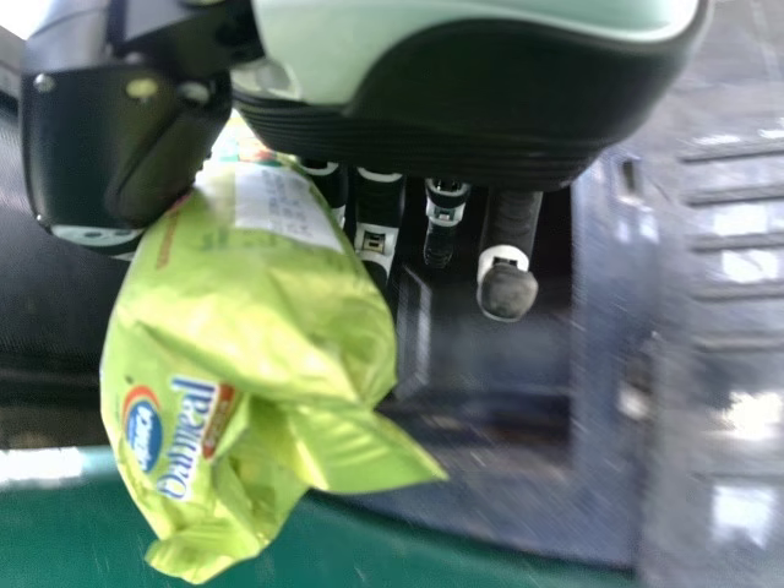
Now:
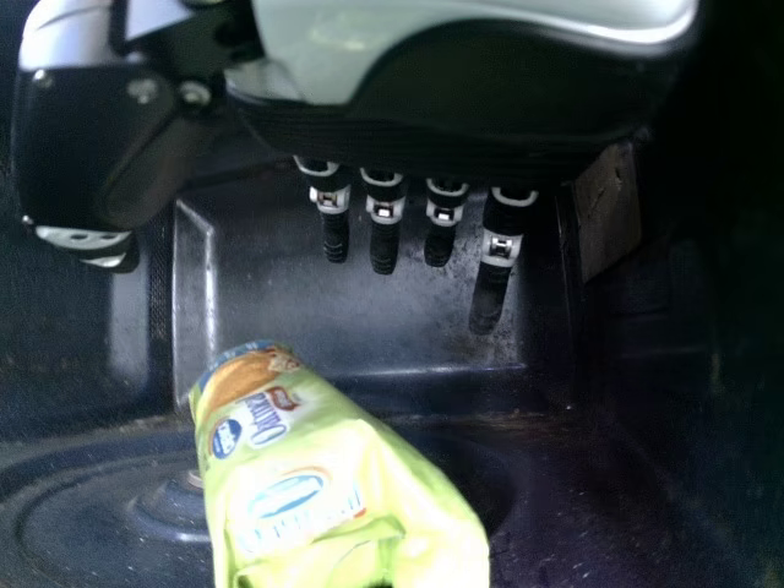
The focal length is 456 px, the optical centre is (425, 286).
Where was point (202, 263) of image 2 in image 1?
[419, 308]
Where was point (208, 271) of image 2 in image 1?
[423, 313]
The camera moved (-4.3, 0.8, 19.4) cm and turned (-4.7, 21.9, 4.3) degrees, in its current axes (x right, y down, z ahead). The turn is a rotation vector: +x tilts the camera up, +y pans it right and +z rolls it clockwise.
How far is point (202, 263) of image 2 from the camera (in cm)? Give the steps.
Same point in image 1: (419, 308)
Lens distortion: too large to triangulate
Estimated depth ≈ 35.8 cm
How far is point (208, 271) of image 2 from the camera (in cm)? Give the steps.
Same point in image 1: (423, 313)
Lens distortion: too large to triangulate
Estimated depth ≈ 36.0 cm
